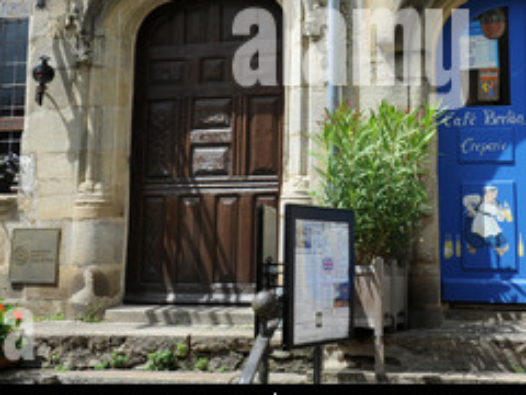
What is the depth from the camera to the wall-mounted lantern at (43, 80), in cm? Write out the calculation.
Edges: (45, 55), (38, 106)
Physical span parallel to the image plane ≈ 38.3 cm
Span in pixels = √((45 - 38)² + (106 - 55)²) = 51 px
Focal length ≈ 880 px
Depth = focal length · physical span / span in pixels = 880 · 38.3 / 51 = 660.9 cm
